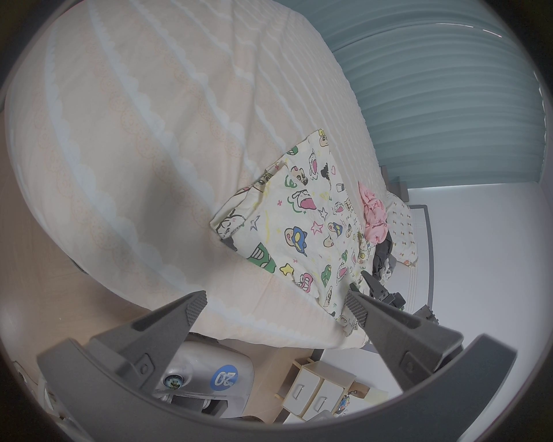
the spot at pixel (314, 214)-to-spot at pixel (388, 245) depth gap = 52.7 centimetres
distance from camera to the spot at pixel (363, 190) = 54.7 centimetres
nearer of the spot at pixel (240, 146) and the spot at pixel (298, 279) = The spot at pixel (240, 146)
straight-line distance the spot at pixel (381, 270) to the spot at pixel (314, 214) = 79.0 centimetres
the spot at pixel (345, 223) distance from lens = 39.1 centimetres
